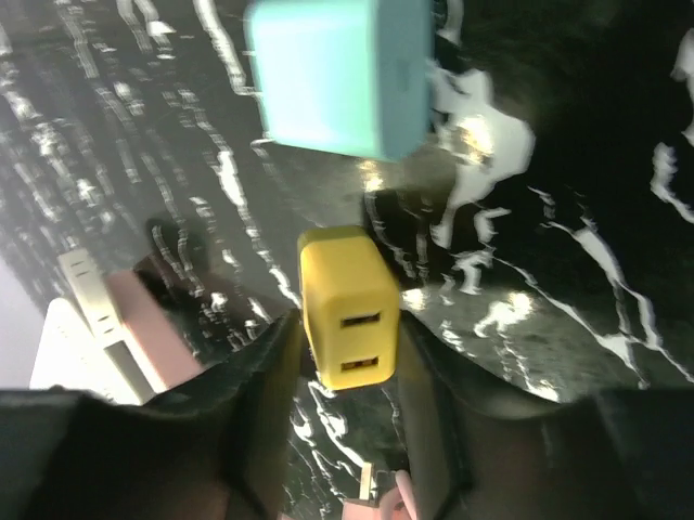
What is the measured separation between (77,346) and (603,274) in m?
0.512

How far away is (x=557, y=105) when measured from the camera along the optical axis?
0.104 meters

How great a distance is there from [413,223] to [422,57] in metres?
0.054

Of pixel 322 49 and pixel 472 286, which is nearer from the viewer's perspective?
pixel 322 49

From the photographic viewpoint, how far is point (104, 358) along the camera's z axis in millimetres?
463

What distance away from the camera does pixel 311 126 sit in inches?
4.73

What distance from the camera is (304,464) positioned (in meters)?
0.325

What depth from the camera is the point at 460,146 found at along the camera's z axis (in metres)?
0.125

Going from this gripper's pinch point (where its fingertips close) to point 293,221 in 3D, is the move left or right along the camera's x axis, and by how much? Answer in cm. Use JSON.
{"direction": "left", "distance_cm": 2.4}

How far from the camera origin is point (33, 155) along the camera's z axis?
0.360m

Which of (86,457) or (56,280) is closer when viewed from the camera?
(86,457)

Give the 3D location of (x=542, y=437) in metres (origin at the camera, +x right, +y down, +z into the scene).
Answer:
(0.018, 0.016, 0.040)

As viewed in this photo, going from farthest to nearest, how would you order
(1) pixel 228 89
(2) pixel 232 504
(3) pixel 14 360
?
(3) pixel 14 360
(1) pixel 228 89
(2) pixel 232 504

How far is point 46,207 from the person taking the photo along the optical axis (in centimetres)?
41.0

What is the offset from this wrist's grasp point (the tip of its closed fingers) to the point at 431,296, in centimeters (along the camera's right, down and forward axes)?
(3.2, -0.7, 1.2)

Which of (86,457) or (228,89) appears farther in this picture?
(228,89)

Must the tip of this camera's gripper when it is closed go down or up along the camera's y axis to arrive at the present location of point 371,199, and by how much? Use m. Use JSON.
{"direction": "up", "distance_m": 0.043}

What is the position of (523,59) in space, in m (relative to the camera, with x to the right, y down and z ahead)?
(0.042, -0.051, 0.104)

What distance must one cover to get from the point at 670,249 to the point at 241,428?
10.8 centimetres

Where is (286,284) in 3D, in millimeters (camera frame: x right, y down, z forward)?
(-33, 10, 217)

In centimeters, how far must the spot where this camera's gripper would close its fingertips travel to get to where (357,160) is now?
5.6

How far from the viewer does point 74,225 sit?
384 millimetres

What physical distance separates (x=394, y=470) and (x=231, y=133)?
201mm

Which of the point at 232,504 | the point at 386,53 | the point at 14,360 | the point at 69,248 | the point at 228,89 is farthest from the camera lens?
the point at 14,360

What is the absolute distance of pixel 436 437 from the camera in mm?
73

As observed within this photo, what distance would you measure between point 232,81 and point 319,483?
0.291m

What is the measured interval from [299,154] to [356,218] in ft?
0.110
